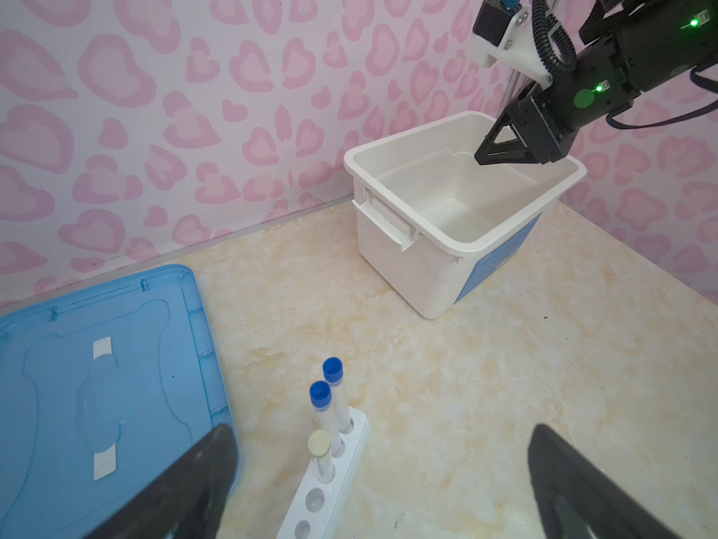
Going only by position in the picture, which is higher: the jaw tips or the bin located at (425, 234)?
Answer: the bin located at (425, 234)
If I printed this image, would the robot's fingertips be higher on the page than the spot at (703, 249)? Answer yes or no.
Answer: no
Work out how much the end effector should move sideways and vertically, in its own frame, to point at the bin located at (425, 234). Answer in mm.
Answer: 57 mm to the right and 33 mm down
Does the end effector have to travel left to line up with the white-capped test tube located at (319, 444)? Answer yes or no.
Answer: yes
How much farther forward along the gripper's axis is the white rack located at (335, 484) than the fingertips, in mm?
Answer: around 107 mm
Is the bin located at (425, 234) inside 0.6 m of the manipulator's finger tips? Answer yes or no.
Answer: yes
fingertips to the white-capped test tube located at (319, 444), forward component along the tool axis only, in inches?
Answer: around 2.8 in
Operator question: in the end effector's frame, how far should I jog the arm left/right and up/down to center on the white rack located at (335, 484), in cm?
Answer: 3.7 cm to the left and 20.7 cm down
